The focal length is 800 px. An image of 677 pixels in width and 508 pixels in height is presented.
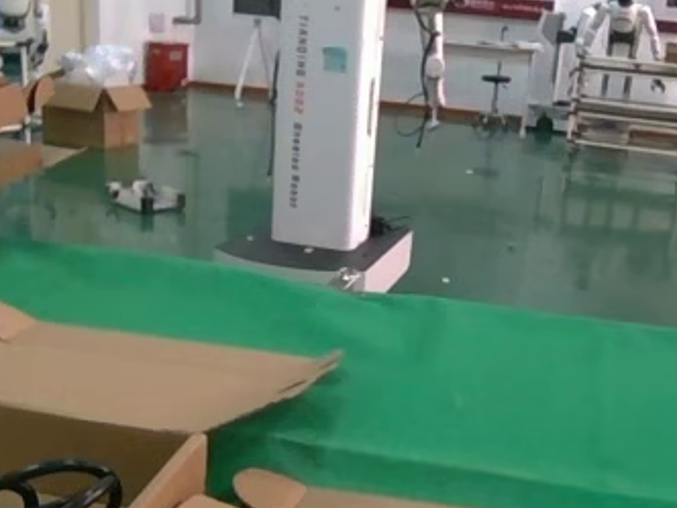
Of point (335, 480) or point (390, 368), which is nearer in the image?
point (335, 480)

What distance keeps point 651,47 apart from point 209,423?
6.58m

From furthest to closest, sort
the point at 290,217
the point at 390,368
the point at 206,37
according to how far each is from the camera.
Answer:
1. the point at 206,37
2. the point at 290,217
3. the point at 390,368

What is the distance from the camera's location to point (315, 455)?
51.6 centimetres

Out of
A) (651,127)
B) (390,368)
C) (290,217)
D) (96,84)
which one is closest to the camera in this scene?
(390,368)

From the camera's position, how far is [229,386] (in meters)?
0.57

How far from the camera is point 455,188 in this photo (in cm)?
500.4

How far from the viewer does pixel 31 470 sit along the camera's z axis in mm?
407

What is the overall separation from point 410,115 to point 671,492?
20.819 feet

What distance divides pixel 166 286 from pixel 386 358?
258 mm

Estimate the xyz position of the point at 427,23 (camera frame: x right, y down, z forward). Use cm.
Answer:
(31.5, -81.0, 280.0)

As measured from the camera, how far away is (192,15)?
301.65 inches

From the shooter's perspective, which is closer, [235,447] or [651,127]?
[235,447]

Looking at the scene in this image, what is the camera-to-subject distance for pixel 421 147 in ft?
19.83

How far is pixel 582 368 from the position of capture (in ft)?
2.16

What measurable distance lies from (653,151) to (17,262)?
248.67 inches

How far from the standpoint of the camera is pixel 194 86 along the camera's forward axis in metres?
7.82

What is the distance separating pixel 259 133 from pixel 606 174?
2.73 metres

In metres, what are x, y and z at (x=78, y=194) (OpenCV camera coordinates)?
(-1.364, -0.314, 4.477)

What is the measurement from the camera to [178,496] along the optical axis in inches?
16.04

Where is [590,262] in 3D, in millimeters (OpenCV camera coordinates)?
(1226, 40, 3777)

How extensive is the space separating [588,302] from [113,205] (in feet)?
8.17
